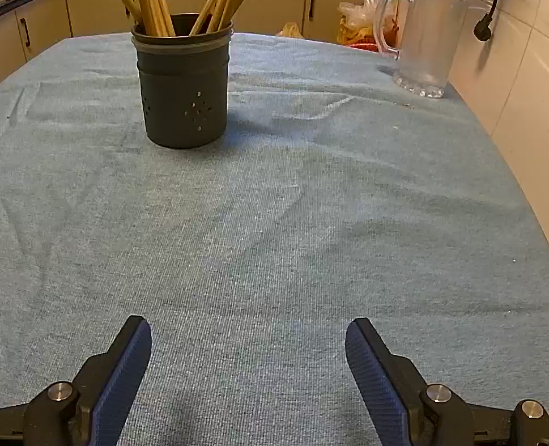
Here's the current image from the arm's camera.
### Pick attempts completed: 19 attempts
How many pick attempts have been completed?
19 attempts have been completed.

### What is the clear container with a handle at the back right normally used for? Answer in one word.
Pouring

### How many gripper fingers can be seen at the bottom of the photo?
Two fingers

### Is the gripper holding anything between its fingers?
No, there is nothing between the gripper's fingers.

### From this vantage point, how far off is the dark grey utensil holder at 184,88?
approximately 24.2 cm

